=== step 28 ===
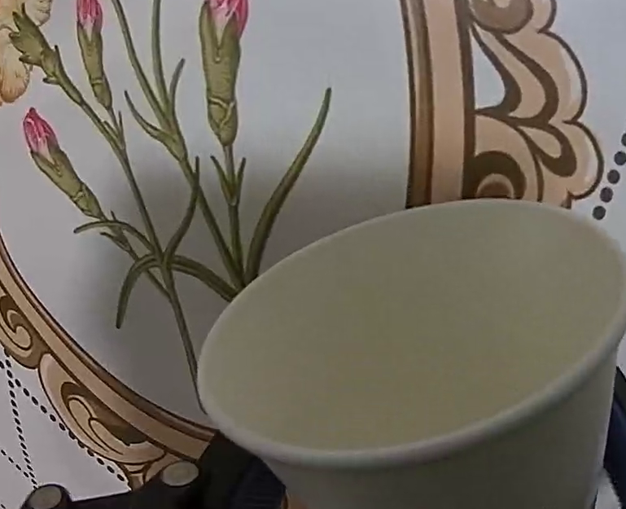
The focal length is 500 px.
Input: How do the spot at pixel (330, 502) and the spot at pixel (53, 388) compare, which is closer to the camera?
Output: The spot at pixel (330, 502) is nearer.
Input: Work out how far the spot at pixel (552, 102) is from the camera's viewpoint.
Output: Roughly 0.137 metres from the viewpoint.
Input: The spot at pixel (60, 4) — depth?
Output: 0.153 metres.
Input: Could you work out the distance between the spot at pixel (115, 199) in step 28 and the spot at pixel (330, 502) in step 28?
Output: Around 0.130 metres, point to point.
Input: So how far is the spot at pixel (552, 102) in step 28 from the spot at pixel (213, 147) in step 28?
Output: It's about 0.108 metres.
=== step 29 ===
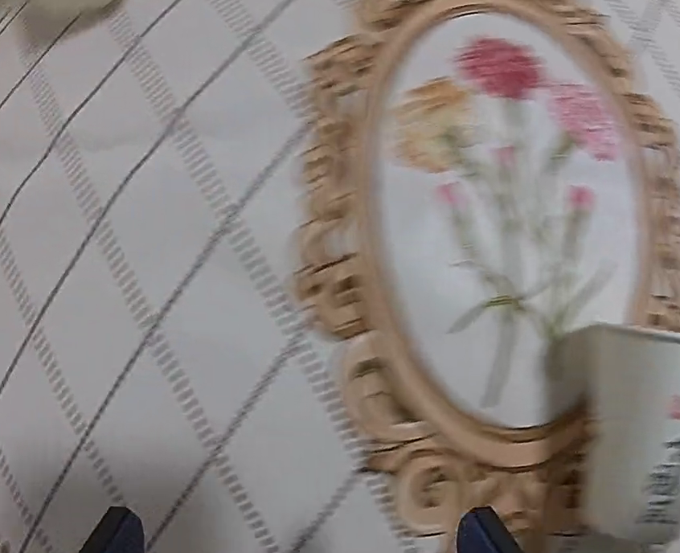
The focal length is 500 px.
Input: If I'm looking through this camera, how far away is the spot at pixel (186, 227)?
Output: 0.258 metres.
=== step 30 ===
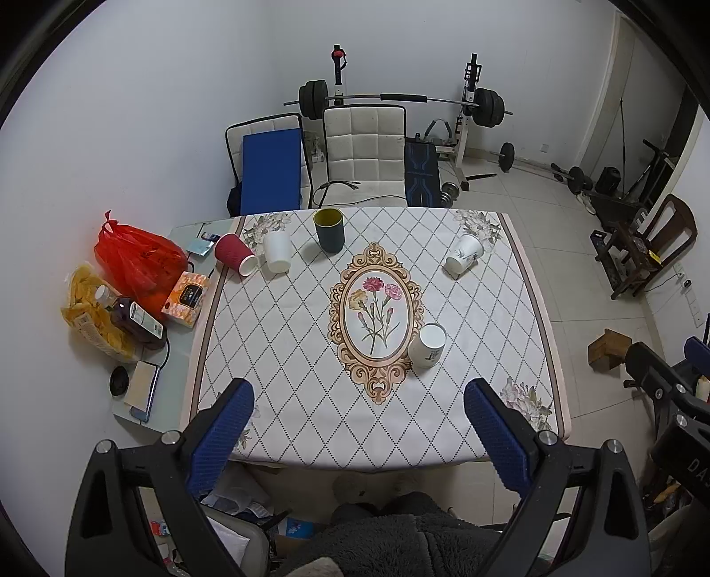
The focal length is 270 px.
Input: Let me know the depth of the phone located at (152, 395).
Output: Approximately 0.545 metres.
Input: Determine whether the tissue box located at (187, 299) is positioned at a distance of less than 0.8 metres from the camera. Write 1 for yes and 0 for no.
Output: 1
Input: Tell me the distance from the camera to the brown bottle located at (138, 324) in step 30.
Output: Close to 0.522 metres.
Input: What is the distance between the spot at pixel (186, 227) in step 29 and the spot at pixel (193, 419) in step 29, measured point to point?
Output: It comes to 0.103 metres.
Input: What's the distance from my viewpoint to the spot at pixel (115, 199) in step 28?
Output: 0.166 metres or so.
